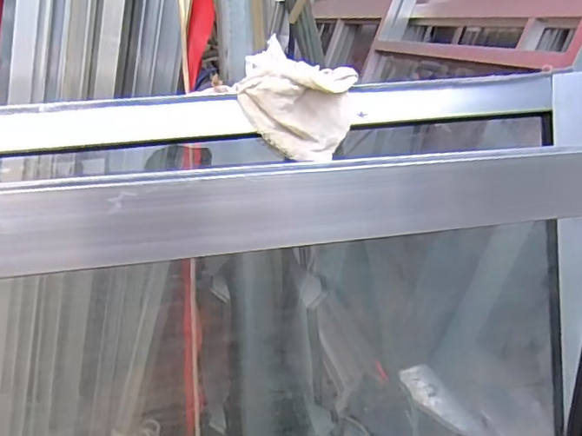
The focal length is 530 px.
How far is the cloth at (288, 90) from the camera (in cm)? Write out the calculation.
Endpoints: (234, 85), (347, 134)
Physical size ≈ 13.9 cm
Size in pixels = sqrt((347 - 234)^2 + (134 - 85)^2) = 123 px
Depth = focal length * physical size / size in pixels = 530 * 13.9 / 123 = 59.9 cm
